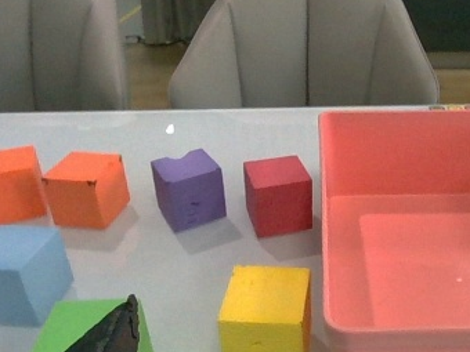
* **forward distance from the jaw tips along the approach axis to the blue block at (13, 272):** 26.1 centimetres
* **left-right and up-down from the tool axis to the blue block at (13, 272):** left: 23.4 centimetres and down: 20.4 centimetres
